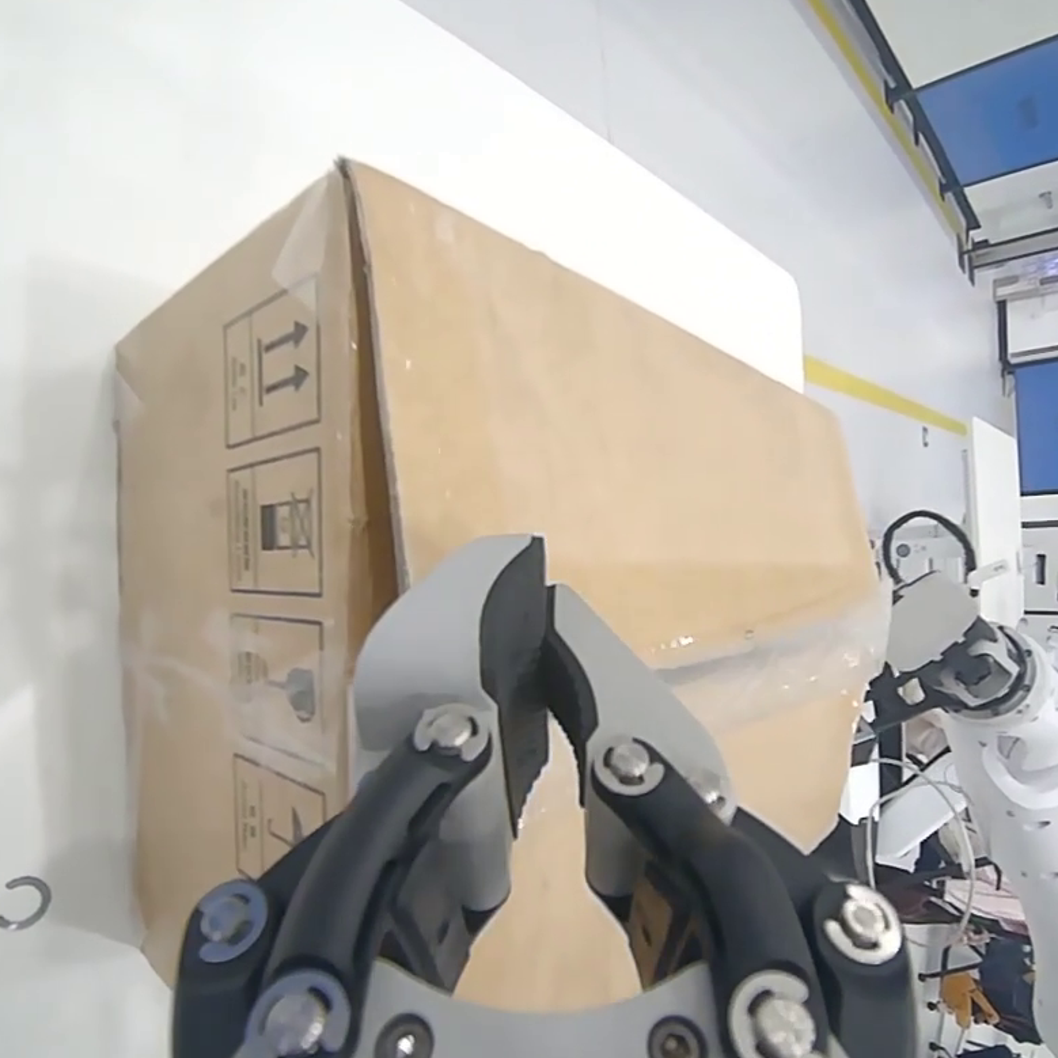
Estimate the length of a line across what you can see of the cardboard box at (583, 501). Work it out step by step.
Actual size ≈ 33.6 cm
Edges: (122, 598), (842, 448)
Apparent size = √((842 − 122)² + (598 − 448)²) = 735 px
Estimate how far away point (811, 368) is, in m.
2.530
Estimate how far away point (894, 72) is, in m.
3.124
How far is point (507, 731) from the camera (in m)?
0.115
